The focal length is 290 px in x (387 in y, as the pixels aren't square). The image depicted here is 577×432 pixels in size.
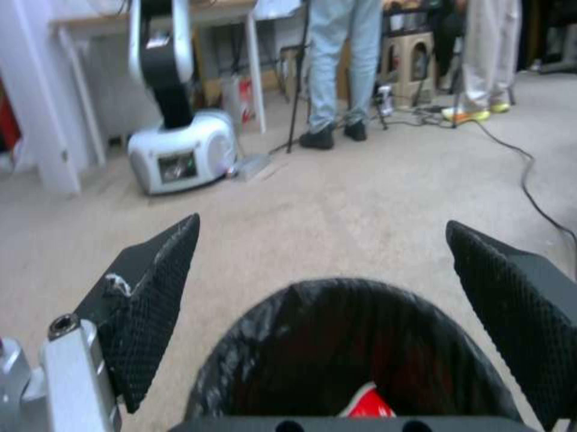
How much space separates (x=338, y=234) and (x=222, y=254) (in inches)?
15.67

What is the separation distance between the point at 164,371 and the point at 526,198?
1.224 m

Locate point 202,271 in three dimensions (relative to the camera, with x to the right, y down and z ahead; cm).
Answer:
(-27.0, 12.4, 94.6)

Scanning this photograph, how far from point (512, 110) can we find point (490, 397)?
2.284 m

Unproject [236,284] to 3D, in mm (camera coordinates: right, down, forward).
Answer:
(-147, 143, 866)

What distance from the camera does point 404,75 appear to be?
2.277 metres

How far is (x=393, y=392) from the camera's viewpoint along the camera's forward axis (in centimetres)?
34.3

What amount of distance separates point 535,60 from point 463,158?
9.439 feet

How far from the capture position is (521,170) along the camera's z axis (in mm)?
1216

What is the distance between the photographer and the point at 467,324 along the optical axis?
652 millimetres

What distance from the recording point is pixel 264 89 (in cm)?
404.6

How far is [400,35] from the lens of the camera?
223.4cm

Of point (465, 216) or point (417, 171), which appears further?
point (417, 171)

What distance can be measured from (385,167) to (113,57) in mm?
2323

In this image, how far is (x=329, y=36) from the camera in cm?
159.4

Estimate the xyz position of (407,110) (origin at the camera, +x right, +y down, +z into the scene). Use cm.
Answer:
(91.9, -62.6, 225.3)

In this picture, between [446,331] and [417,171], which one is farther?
[417,171]

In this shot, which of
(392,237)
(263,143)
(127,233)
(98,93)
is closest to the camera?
(392,237)

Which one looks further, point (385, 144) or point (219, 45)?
point (219, 45)

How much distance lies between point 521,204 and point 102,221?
169.7 centimetres

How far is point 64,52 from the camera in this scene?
2.048 metres

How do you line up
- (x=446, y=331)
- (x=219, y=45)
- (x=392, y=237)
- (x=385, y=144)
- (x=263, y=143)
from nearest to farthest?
(x=446, y=331)
(x=392, y=237)
(x=385, y=144)
(x=263, y=143)
(x=219, y=45)

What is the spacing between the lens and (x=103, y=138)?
7.919 ft
